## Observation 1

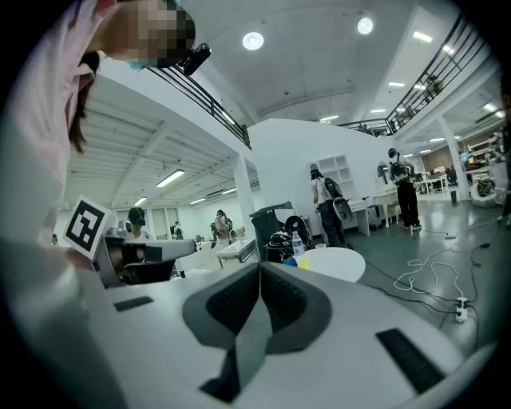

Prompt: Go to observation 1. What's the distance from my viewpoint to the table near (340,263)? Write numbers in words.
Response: fifty-six centimetres

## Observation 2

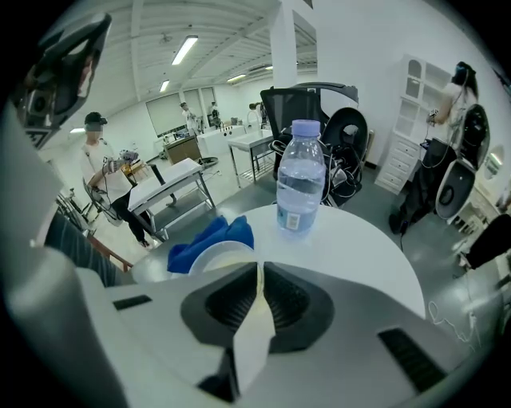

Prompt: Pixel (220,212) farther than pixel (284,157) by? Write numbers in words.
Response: one hundred eleven centimetres

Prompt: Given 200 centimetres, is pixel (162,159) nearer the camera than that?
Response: nope

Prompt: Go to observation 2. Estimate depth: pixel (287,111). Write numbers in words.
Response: sixty-five centimetres

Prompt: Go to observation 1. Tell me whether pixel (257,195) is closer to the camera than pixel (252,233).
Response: nope

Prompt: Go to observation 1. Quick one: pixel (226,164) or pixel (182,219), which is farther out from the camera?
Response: pixel (182,219)

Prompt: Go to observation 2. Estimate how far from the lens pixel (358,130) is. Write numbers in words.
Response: fifty-four centimetres

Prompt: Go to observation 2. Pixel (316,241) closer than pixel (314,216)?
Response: nope

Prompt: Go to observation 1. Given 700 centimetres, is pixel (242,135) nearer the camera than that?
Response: yep

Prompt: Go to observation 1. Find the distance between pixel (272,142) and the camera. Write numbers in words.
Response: three hundred eleven centimetres

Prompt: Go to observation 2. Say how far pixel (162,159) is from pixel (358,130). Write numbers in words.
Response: five hundred fifty-one centimetres

